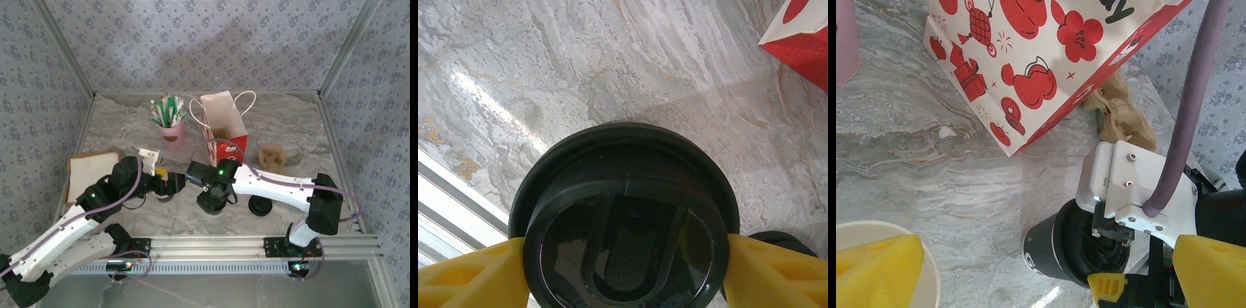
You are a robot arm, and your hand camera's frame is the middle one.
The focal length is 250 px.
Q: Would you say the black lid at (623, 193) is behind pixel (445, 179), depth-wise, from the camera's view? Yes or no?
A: No.
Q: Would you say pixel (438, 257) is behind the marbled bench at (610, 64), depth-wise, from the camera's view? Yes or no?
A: Yes.
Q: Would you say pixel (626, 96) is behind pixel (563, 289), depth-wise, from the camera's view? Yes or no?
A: Yes.
